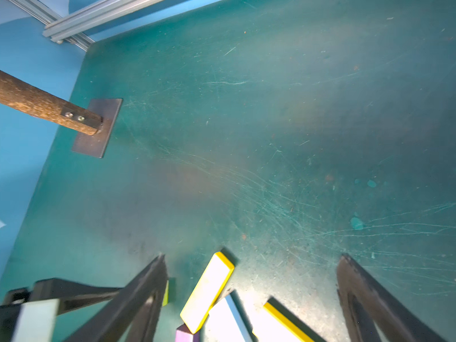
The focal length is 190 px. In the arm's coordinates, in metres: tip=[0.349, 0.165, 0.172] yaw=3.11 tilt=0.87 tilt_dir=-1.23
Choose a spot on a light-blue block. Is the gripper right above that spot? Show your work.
Light-blue block: pixel (225, 317)
Spot straight below the gripper: (299, 250)
Gap right in the picture: about -0.099 m
Gap up in the picture: about -0.078 m
Picture right, in the arm's axes = (cos(yaw), sin(yaw)) = (cos(3.11), sin(3.11)) = (-1.000, 0.032)
Picture up, in the arm's axes = (-sin(yaw), cos(yaw)) = (-0.032, -1.000)
Move = gap right * picture right + gap up * picture up = -0.099 * (-1.000, 0.032) + (-0.078) * (-0.032, -1.000) = (0.101, 0.075) m
Goal = tip + move = (0.349, 0.165) + (0.101, 0.075) = (0.450, 0.240) m
Distance to move = sqrt(0.101^2 + 0.075^2) = 0.126 m
Lined up (within 0.02 m)? 0.126 >= 0.02, so no
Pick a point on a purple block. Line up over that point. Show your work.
Purple block: pixel (183, 331)
Spot straight below the gripper: (299, 250)
Gap right in the picture: about -0.158 m
Gap up in the picture: about -0.100 m
Picture right, in the arm's axes = (cos(yaw), sin(yaw)) = (cos(3.11), sin(3.11)) = (-1.000, 0.032)
Picture up, in the arm's axes = (-sin(yaw), cos(yaw)) = (-0.032, -1.000)
Move = gap right * picture right + gap up * picture up = -0.158 * (-1.000, 0.032) + (-0.100) * (-0.032, -1.000) = (0.161, 0.095) m
Goal = tip + move = (0.349, 0.165) + (0.161, 0.095) = (0.510, 0.260) m
Distance to move = sqrt(0.161^2 + 0.095^2) = 0.187 m
Lined up before moving (within 0.02 m)? 0.187 >= 0.02, so no
